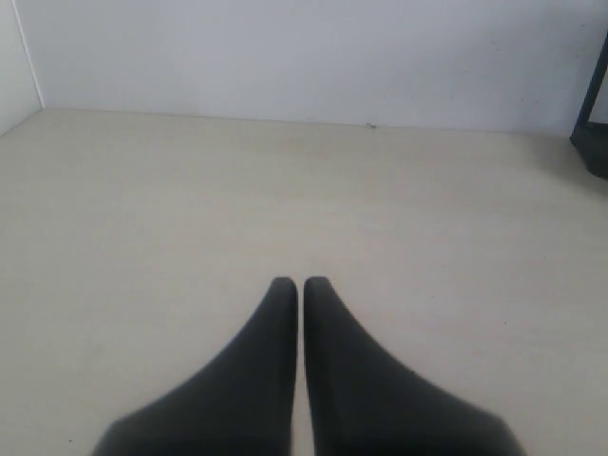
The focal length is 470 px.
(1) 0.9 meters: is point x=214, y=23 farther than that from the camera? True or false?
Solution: false
